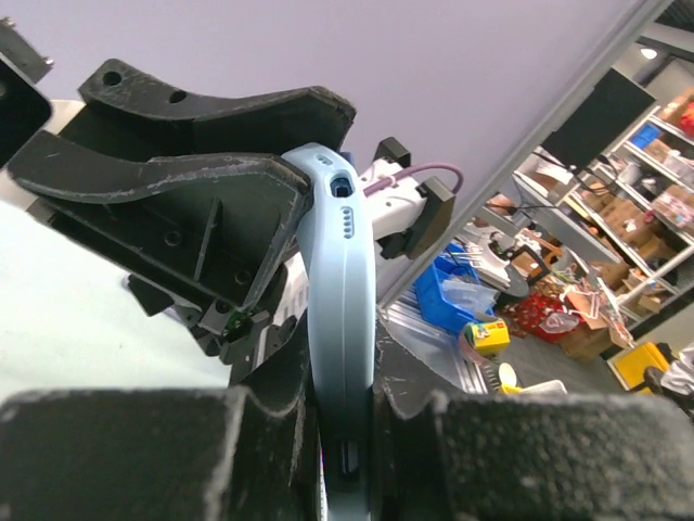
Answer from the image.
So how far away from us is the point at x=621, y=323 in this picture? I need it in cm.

335.2 cm.

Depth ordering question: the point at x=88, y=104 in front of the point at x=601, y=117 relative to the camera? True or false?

True.

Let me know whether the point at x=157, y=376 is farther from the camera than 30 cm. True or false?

True.

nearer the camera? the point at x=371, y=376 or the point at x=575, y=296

The point at x=371, y=376.

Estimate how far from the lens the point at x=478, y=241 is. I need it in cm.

159.9 cm.

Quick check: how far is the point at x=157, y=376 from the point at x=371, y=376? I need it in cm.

60.0 cm.

